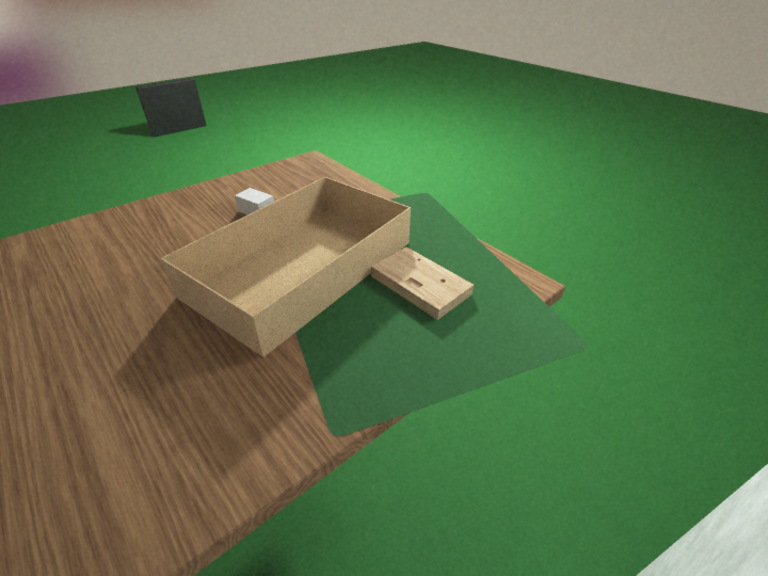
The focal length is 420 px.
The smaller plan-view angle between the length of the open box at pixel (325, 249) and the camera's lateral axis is 53 degrees.
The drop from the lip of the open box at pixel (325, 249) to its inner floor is 3.0 in.
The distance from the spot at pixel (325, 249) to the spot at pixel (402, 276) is 7.0 in.
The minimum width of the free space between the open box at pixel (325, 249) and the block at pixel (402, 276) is 0.2 in.
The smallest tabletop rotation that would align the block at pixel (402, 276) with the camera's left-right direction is 46 degrees.
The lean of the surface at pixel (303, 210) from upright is 0 degrees.
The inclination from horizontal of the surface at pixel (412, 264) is 0 degrees.
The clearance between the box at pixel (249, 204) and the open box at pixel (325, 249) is 3.2 in.
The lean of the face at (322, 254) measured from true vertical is 90 degrees.
